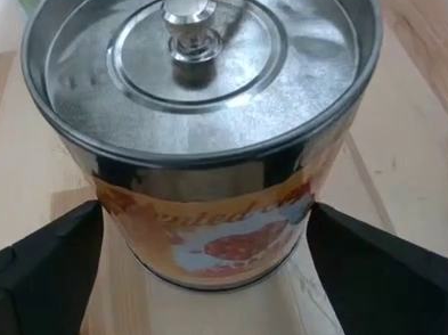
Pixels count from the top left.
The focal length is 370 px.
- claw alignment to the silver lid located at (146, 99): 16 mm left, 41 mm up.
